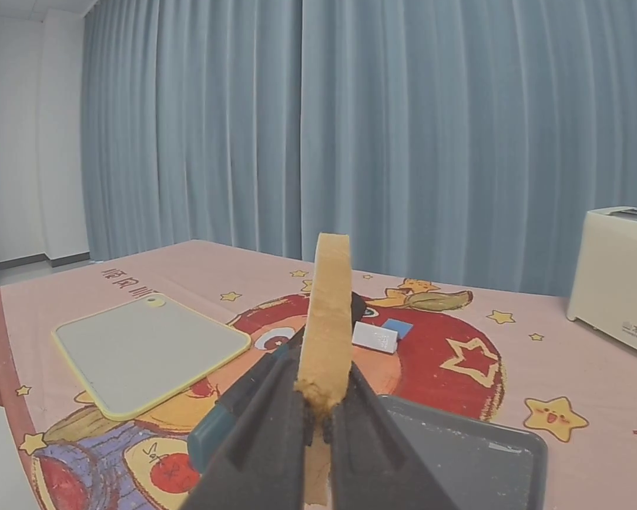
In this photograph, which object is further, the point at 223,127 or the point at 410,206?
the point at 223,127

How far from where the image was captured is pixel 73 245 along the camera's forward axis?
9.662 feet

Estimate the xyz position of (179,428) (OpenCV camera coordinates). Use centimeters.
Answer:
(-12.3, 16.0, 24.9)

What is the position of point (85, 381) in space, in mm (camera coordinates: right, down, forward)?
(-255, 151, 285)

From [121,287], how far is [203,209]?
1162 millimetres

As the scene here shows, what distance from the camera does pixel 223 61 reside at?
130.6 cm

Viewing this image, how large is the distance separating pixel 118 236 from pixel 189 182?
133.5cm

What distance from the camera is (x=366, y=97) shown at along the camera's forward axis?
0.997 metres

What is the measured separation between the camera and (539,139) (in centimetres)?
73.9

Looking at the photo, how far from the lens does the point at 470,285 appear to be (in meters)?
0.978

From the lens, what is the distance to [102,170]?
94.71 inches

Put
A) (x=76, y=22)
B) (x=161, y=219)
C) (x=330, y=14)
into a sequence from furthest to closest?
(x=76, y=22) > (x=161, y=219) > (x=330, y=14)

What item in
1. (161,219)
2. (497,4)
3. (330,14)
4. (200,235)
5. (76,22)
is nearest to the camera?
(497,4)

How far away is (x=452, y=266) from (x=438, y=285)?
512mm

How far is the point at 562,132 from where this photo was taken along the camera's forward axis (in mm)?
699

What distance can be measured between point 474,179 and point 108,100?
9.443 ft

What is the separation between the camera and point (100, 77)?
7.115 feet

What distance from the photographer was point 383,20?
0.870 metres

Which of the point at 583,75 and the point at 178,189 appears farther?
the point at 178,189

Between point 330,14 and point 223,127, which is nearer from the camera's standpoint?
point 330,14

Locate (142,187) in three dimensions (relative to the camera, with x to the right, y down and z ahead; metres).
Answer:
(-1.285, -0.454, 1.997)

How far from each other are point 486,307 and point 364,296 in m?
0.198

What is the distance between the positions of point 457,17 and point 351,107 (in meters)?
0.478
